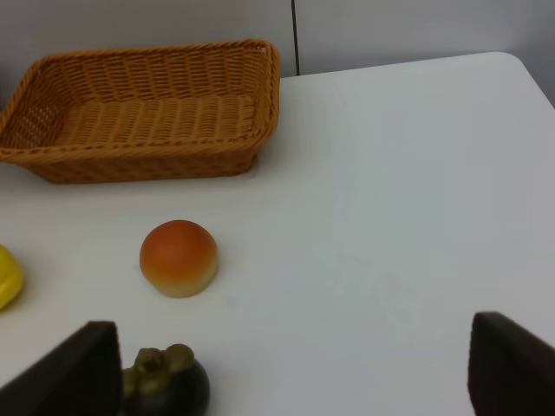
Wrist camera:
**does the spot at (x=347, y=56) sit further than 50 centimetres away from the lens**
Yes

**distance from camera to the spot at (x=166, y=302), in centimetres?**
45.6 centimetres

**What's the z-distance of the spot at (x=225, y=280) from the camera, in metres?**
0.466 metres

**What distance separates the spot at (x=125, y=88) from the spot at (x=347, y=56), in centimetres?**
29.8 centimetres

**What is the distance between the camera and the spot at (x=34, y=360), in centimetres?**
43.0 centimetres

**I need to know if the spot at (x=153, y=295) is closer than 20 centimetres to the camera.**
No

